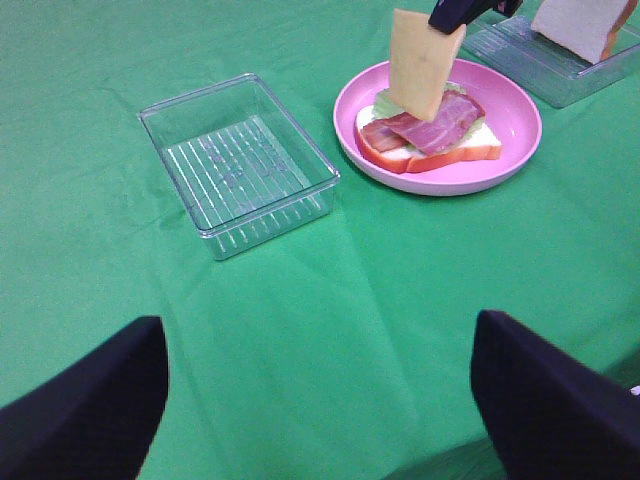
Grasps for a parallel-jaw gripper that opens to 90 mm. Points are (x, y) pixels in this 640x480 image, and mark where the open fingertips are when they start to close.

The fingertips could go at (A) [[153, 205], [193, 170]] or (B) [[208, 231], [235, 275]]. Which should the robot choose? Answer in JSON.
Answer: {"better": "A", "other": "off_balance"}

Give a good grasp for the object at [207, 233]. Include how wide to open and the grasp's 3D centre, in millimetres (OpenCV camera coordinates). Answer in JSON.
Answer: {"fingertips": [[265, 145], [294, 107]], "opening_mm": 68, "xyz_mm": [-40, -98, 524]}

